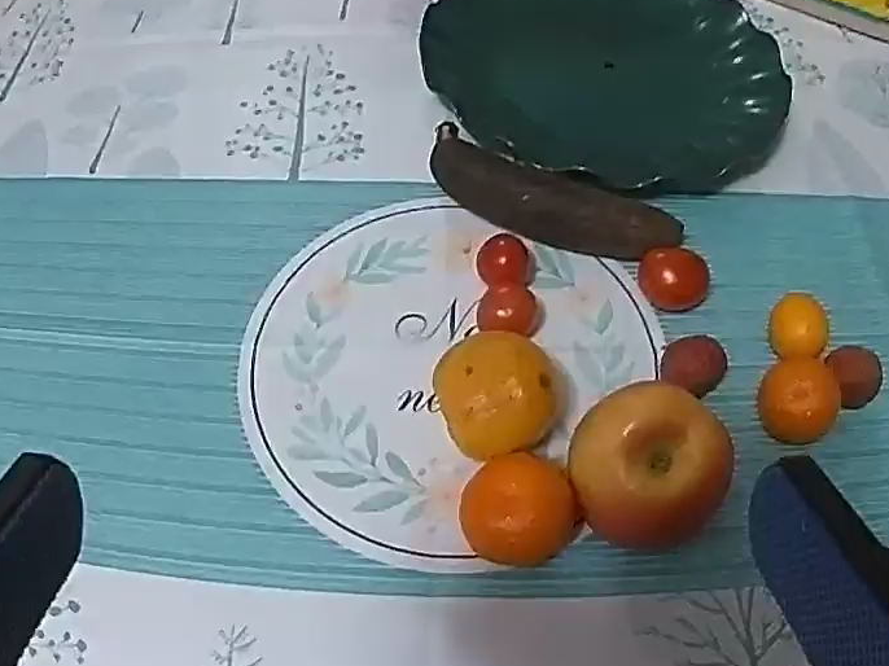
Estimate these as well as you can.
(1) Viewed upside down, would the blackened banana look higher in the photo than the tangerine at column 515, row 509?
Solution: no
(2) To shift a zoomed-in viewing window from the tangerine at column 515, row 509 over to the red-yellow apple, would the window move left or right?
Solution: right
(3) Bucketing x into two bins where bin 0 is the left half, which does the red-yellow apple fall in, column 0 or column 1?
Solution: column 1
